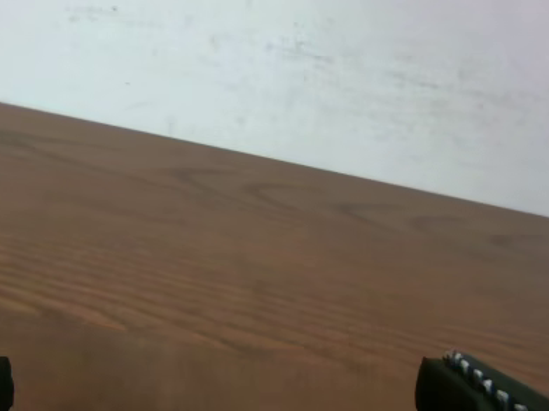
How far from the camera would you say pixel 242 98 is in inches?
23.11

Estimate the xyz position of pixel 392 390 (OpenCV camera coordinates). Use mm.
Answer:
(83, 133, 333)

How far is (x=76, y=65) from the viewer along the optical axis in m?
0.552

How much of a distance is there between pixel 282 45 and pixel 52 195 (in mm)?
320

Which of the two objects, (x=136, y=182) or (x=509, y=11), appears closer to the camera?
(x=136, y=182)

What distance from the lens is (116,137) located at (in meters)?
0.568

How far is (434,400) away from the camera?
0.301ft

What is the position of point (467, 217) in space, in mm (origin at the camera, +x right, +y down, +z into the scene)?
(249, 16, 629)

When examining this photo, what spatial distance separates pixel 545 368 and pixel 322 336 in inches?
7.68

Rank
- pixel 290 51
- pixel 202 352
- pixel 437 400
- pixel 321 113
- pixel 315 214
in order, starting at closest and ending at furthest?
pixel 437 400, pixel 202 352, pixel 315 214, pixel 290 51, pixel 321 113

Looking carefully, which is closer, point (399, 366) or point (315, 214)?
point (399, 366)

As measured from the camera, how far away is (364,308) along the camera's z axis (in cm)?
40.5

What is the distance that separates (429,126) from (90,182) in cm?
43.1

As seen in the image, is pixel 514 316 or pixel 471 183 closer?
pixel 514 316

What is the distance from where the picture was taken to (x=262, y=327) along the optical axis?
1.144 feet

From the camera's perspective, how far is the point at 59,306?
12.10 inches

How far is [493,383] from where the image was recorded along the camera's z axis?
3.16 inches

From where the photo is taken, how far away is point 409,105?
606 mm

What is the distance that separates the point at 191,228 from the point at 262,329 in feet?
0.445

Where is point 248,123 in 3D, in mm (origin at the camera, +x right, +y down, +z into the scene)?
(-36, -108, 604)

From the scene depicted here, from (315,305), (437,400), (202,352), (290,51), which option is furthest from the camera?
(290,51)

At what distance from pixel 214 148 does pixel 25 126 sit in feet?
0.793

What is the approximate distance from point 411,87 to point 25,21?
481mm
